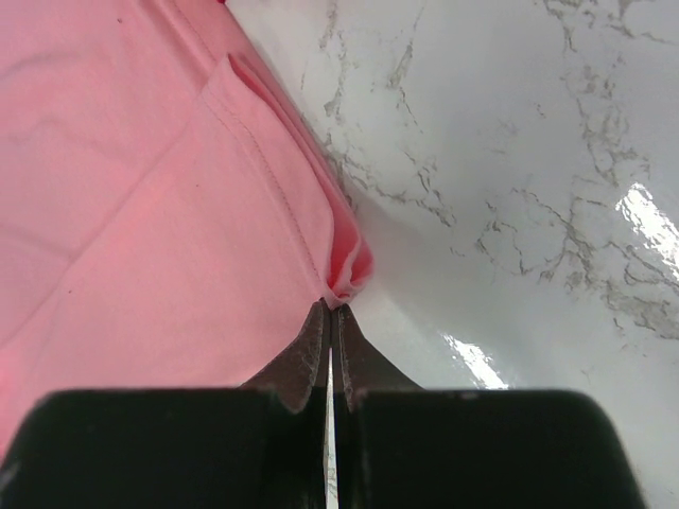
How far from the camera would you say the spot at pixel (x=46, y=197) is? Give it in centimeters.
24.4cm
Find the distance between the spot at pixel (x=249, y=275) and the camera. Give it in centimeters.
18.8cm
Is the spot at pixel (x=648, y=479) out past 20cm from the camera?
no
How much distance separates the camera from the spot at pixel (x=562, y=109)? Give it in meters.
0.127m
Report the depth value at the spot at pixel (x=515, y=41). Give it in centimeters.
12.9cm
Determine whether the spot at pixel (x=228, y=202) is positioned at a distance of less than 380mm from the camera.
yes
